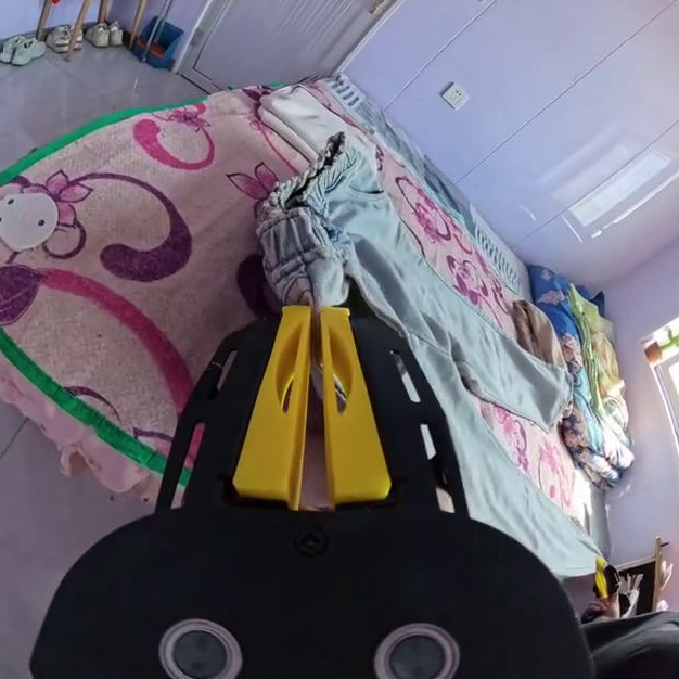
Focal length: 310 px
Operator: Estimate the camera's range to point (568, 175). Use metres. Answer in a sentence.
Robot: By my estimate, point (568, 175) is 1.94 m from the camera.
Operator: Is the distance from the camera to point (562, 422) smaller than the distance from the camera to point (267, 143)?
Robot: no
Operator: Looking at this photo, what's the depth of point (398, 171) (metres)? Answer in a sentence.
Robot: Point (398, 171) sits 1.38 m from the camera.
